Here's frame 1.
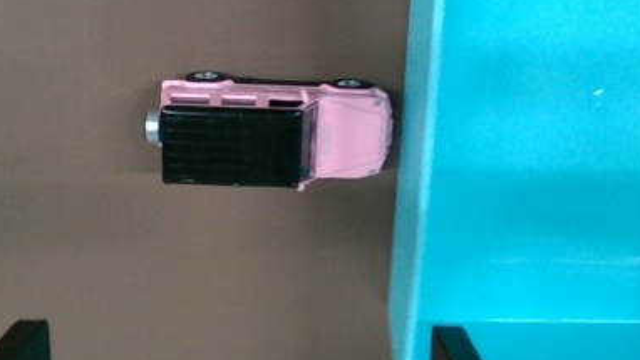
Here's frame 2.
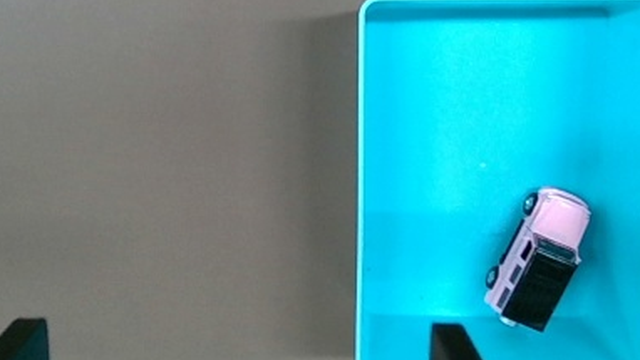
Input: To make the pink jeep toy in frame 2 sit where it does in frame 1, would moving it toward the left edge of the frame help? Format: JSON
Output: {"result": "yes"}
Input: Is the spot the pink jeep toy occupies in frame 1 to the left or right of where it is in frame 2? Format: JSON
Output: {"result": "left"}
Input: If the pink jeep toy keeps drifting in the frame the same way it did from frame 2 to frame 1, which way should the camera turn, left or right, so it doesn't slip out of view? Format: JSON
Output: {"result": "left"}
